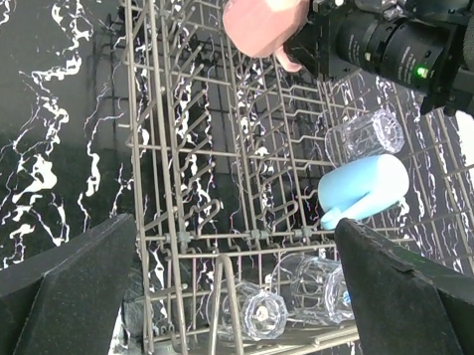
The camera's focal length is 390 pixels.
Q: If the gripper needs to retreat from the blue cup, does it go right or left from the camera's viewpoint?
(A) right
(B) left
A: B
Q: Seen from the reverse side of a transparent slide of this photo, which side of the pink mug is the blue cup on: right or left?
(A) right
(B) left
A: B
